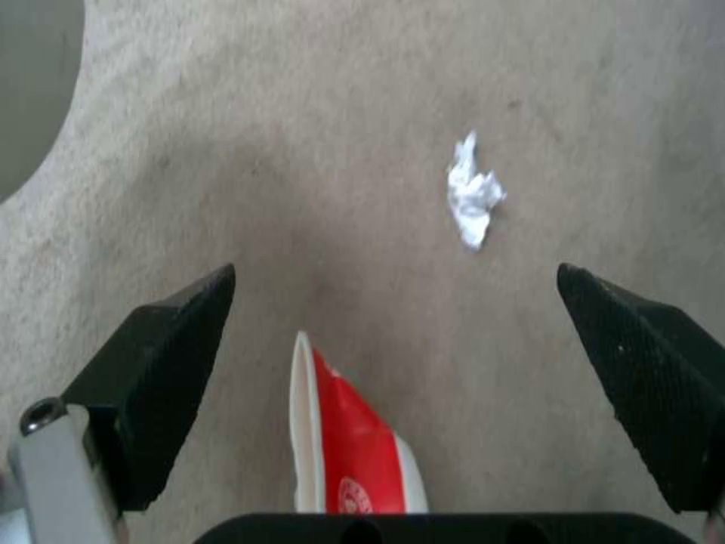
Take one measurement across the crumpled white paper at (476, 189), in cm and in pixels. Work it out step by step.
Real size ~ 4.8 cm
Opposite edges: (448, 203), (497, 179)
Size in the image = sqrt((497 - 448)**2 + (203 - 179)**2) = 55 px
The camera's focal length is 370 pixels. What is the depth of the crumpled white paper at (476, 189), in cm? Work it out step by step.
Depth = focal length * real size / size in the image = 370 * 4.8 / 55 = 32.3 cm
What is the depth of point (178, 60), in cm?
41.1
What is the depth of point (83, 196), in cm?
36.2
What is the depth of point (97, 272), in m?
0.34
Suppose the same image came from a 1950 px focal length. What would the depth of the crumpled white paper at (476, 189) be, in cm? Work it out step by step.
Depth = focal length * real size / size in the image = 1950 * 4.8 / 55 = 170.2 cm
